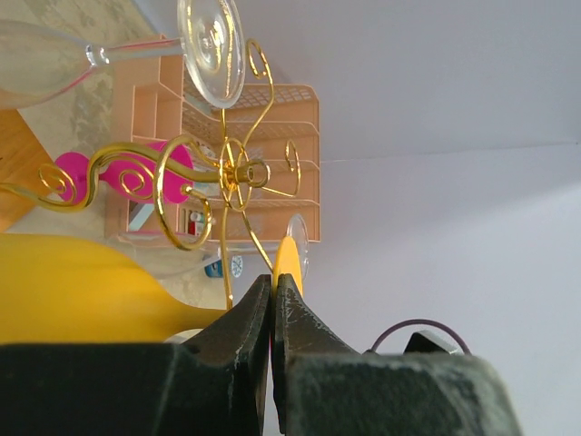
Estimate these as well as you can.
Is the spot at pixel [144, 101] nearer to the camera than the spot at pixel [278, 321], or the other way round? The spot at pixel [278, 321]
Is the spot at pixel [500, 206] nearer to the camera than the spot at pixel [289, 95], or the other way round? The spot at pixel [289, 95]
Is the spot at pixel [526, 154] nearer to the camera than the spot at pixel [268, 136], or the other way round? The spot at pixel [268, 136]
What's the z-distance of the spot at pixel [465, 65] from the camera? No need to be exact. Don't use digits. Seven hundred twenty-two millimetres
